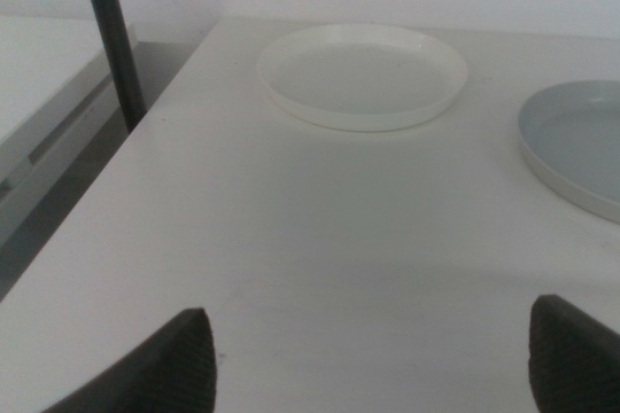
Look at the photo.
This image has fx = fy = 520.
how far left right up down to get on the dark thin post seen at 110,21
176mm to the left / 56mm up
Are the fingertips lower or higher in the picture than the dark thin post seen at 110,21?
lower
